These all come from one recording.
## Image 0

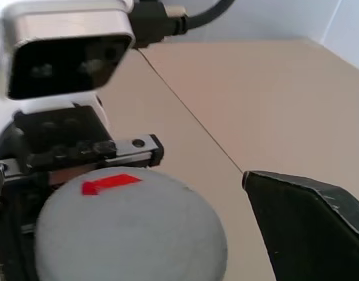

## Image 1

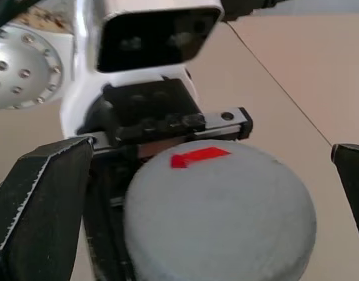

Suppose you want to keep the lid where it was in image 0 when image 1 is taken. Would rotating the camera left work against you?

yes

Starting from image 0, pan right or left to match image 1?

left

